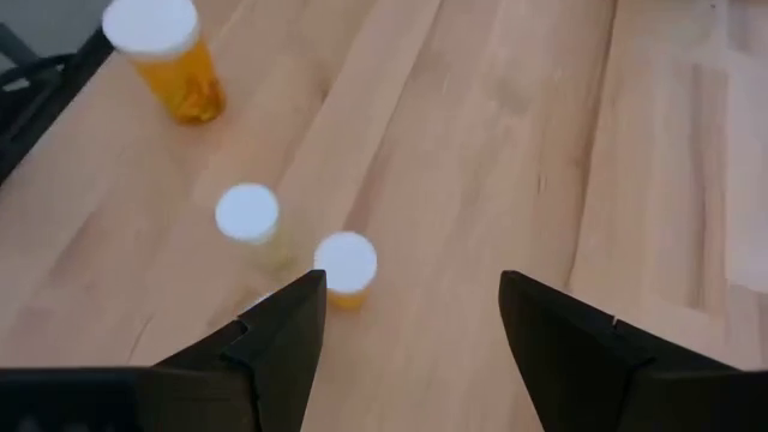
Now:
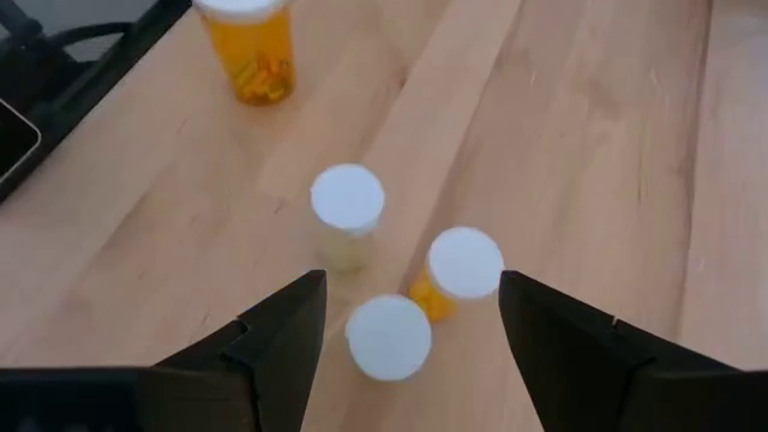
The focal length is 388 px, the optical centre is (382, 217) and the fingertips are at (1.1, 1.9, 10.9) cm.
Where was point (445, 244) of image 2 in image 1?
[331, 247]
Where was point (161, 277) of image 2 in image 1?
[111, 286]
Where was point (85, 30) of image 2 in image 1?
[27, 67]
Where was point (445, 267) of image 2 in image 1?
[332, 267]
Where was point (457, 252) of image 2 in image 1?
[340, 255]
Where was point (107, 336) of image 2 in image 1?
[66, 338]
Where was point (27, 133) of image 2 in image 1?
out of view
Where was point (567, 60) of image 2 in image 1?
[479, 60]
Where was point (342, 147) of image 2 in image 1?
[269, 159]
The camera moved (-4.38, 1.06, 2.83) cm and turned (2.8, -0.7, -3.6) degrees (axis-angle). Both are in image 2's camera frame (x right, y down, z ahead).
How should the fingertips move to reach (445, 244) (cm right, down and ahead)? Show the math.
Same point in image 1: (331, 247)
Lens distortion: small
Without the rotation = (331, 247) rotated by (-2.8, 0.7, 3.6) degrees = (333, 263)
Parallax in x = 333 − 445 = -112 px
Pixels from centre = 333 − 382 = -49 px
Depth = (focal length × move right − pixels from centre × move ahead) ÷ parallax = (388 × (-4.38) − (-49) × 2.83) ÷ (-112) = (-1699.44 − (-138.67)) ÷ (-112) = -1560.77 ÷ (-112) = 13.9 cm
Right of the camera = (x − centre x) × depth ÷ focal length = (445 − 382) × 13.9 ÷ 388 = 2.3 cm
Down from the camera = (y − centre y) × depth ÷ focal length = (244 − 217) × 13.9 ÷ 388 = 1.0 cm
From the fingertips = (right, down, depth) − fingertips = (2.3, 1.0, 13.9) − (1.1, 1.9, 10.9) = (1.2, -0.9, 3.0) cm
Between the fingers? no
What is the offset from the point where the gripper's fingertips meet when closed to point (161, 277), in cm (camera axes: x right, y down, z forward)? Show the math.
Same point in image 1: (111, 286)
Lens distortion: small
Without the rotation = (111, 286) rotated by (-2.8, 0.7, 3.6) degrees = (111, 288)
Parallax in x = 111 − 161 = -50 px
Pixels from centre = 111 − 382 = -271 px
Depth = (focal length × move right − pixels from centre × move ahead) ÷ parallax = (388 × (-4.38) − (-271) × 2.83) ÷ (-50) = (-1699.44 − (-766.93)) ÷ (-50) = -932.51 ÷ (-50) = 18.7 cm
Right of the camera = (x − centre x) × depth ÷ focal length = (161 − 382) × 18.7 ÷ 388 = -10.7 cm
Down from the camera = (y − centre y) × depth ÷ focal length = (277 − 217) × 18.7 ÷ 388 = 2.9 cm
From the fingertips = (right, down, depth) − fingertips = (-10.7, 2.9, 18.7) − (1.1, 1.9, 10.9) = (-11.8, 1.0, 7.8) cm
Between the fingers? no
